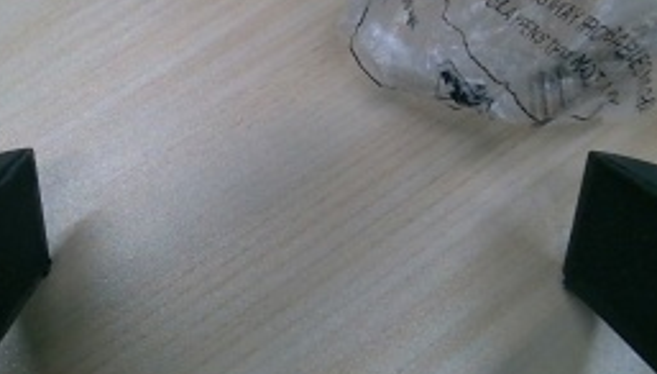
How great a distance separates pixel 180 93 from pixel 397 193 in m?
0.048

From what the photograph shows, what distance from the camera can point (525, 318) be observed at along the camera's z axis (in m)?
0.103

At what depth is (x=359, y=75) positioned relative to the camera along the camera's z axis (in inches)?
4.64

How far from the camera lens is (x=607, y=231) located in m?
0.086

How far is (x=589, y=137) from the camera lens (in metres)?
0.118

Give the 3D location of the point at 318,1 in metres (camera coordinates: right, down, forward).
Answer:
(-0.002, -0.042, 0.124)

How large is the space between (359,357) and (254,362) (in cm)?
1.8

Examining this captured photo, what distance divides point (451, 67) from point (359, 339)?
0.051 meters

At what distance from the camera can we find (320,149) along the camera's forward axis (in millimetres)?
110

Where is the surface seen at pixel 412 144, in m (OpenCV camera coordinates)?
(0.016, -0.009, 0.113)

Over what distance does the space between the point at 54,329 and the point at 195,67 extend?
0.058 metres

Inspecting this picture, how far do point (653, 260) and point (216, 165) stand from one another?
0.071 m

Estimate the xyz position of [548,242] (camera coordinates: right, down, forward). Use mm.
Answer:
(40, 10, 109)

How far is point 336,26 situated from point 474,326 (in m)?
0.067

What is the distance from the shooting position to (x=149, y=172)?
104 mm

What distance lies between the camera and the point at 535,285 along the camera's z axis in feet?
0.346

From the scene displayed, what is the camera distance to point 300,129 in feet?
0.366

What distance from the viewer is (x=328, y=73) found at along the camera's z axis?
0.117 meters
